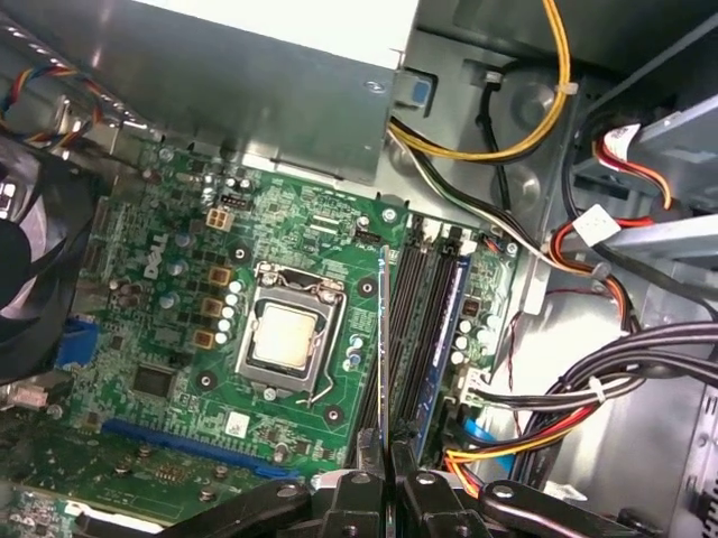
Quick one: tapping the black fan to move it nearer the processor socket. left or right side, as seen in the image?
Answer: Left
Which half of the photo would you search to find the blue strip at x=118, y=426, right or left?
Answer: Left
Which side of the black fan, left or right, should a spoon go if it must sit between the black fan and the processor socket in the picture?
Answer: Right
